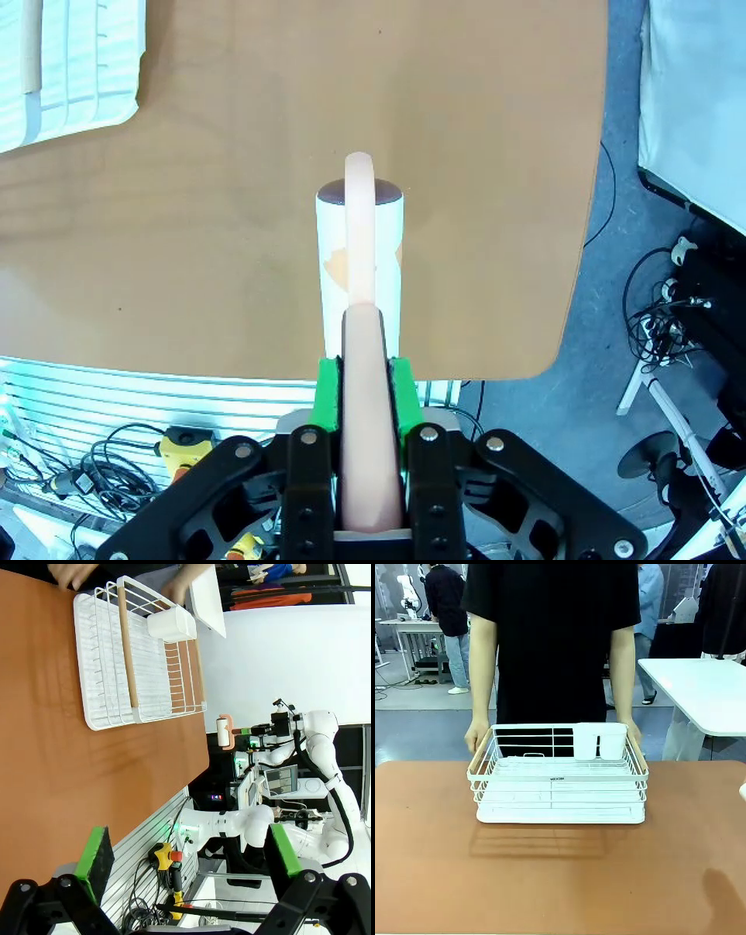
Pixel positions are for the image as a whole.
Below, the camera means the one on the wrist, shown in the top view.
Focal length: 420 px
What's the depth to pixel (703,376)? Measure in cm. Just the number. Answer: 148.4
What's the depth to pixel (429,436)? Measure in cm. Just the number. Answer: 11.9
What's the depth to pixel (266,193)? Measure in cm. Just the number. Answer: 35.2
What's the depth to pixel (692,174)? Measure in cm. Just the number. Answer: 85.6
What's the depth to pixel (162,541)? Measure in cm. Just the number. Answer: 8.0
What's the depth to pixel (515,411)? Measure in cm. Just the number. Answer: 155.3
